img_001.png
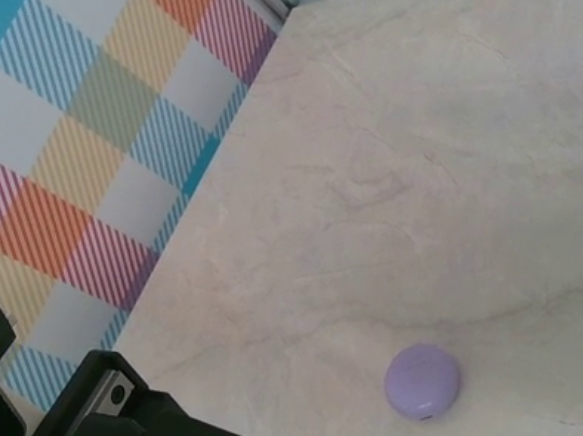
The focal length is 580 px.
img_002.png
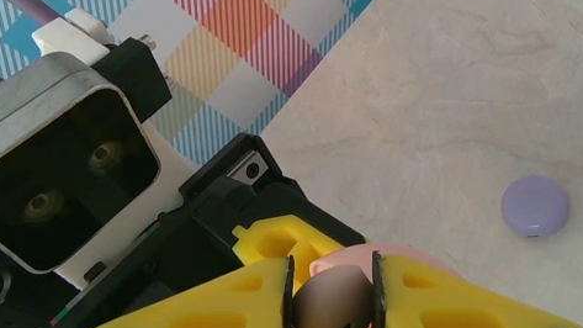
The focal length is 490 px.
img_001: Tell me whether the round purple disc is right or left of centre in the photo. right
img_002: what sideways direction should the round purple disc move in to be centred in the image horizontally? left
